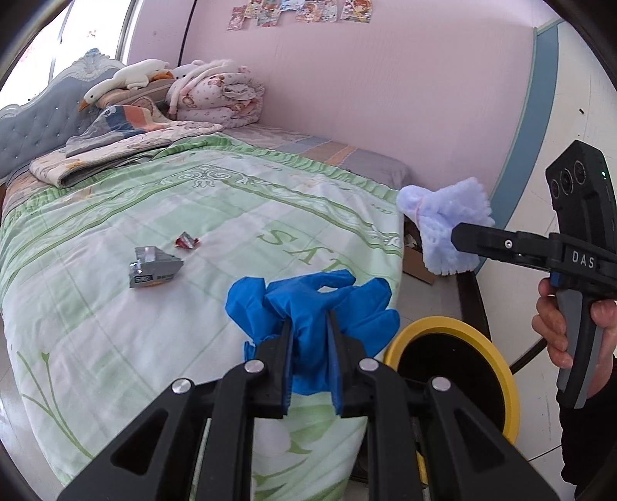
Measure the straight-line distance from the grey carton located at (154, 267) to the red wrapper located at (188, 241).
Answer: My estimate is 0.088 metres.
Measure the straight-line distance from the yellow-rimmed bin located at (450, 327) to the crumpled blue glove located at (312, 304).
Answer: My estimate is 0.323 metres.
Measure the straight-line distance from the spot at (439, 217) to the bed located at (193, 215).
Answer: My estimate is 0.407 metres.
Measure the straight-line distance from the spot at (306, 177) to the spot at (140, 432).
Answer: My estimate is 0.739 metres.
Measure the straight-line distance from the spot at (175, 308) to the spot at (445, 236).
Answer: My estimate is 0.272 metres.
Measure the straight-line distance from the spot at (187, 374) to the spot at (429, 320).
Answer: My estimate is 0.331 metres.
